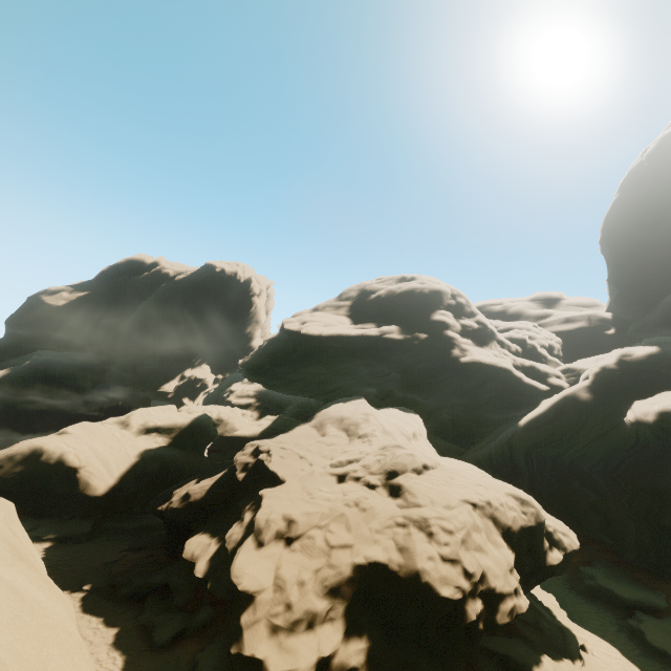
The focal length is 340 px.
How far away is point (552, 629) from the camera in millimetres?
15438

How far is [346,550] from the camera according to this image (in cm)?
1234

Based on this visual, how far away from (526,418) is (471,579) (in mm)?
24225

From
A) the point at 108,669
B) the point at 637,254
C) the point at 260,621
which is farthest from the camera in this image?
the point at 637,254

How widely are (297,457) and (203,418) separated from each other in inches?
801

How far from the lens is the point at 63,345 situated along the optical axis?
5825 centimetres

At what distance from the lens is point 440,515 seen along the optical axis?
13.6m

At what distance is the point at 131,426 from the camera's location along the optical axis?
3244cm

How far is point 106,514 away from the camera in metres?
24.7

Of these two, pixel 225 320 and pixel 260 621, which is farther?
pixel 225 320

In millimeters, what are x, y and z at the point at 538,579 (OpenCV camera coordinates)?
(9911, 11909, 16391)

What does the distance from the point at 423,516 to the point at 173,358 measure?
5089 centimetres

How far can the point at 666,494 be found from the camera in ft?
69.1

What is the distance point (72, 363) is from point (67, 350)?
11.4m

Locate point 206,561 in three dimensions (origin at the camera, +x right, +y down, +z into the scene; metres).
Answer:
(-5.12, 8.93, 13.27)

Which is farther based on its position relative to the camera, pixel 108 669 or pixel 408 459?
pixel 408 459

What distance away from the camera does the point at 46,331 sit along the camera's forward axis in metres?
58.7

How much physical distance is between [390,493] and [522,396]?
2916cm

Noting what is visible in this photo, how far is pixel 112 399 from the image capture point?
45.5 metres

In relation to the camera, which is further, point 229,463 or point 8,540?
point 229,463

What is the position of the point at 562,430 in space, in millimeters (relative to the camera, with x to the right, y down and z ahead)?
(20096, 8400, 29703)

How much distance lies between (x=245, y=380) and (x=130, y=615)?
4976 cm

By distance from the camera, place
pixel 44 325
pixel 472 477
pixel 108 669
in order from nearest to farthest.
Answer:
pixel 108 669 → pixel 472 477 → pixel 44 325
